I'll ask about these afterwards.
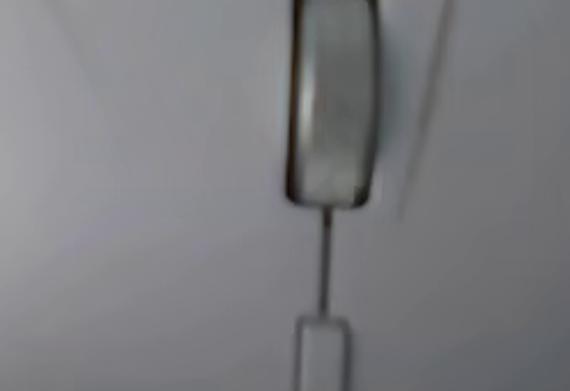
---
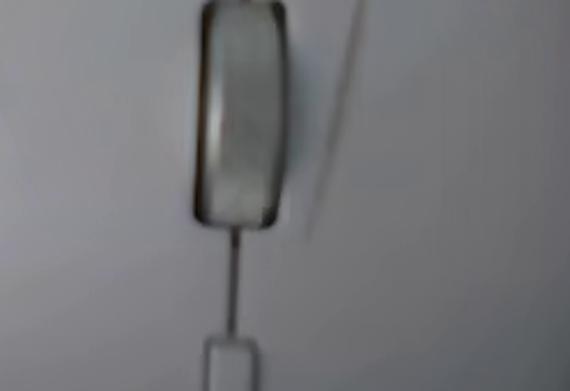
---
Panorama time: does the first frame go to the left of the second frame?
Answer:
yes
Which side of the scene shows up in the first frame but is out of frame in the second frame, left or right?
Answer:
left
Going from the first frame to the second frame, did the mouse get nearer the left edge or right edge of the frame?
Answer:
left edge
